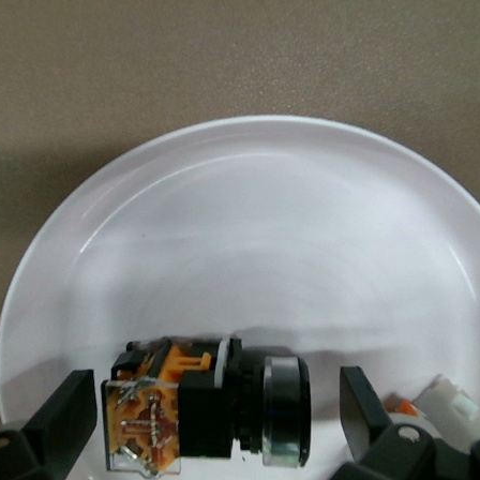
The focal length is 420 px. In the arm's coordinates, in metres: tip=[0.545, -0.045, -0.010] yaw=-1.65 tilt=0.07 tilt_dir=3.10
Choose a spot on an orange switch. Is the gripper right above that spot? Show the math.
Orange switch: pixel (188, 406)
Going straight down, the gripper lands at: (217, 375)
Offset right in the image ≈ -0.008 m
Offset up in the image ≈ 0.009 m (as if seen from straight overhead; perspective puts the point's pixel below the landing spot)
Image right, in the arm's axes = (cos(yaw), sin(yaw)) = (cos(-1.65), sin(-1.65)) = (-0.079, -0.997)
Image up, in the arm's axes = (-sin(yaw), cos(yaw)) = (0.997, -0.079)
Move = offset right · image right + offset up · image up = -0.008 · (-0.079, -0.997) + 0.009 · (0.997, -0.079) = (0.010, 0.007) m
Target = tip + move = (0.545, -0.045) + (0.010, 0.007) = (0.555, -0.038) m
Length of the move = √(0.010² + 0.007²) = 0.012 m
Lined up (within 0.02 m)? 0.012 < 0.02, so yes
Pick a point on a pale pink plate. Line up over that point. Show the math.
Pale pink plate: pixel (275, 234)
Going straight down, the gripper lands at: (217, 375)
Offset right in the image ≈ 0.022 m
Offset up in the image ≈ 0.058 m
Image right, in the arm's axes = (cos(yaw), sin(yaw)) = (cos(-1.65), sin(-1.65)) = (-0.079, -0.997)
Image up, in the arm's axes = (-sin(yaw), cos(yaw)) = (0.997, -0.079)
Move = offset right · image right + offset up · image up = 0.022 · (-0.079, -0.997) + 0.058 · (0.997, -0.079) = (0.056, -0.027) m
Target = tip + move = (0.545, -0.045) + (0.056, -0.027) = (0.601, -0.072) m
Length of the move = √(0.056² + (-0.027)²) = 0.062 m
Already lined up (within 0.02 m)? 0.062 ≥ 0.02, so no
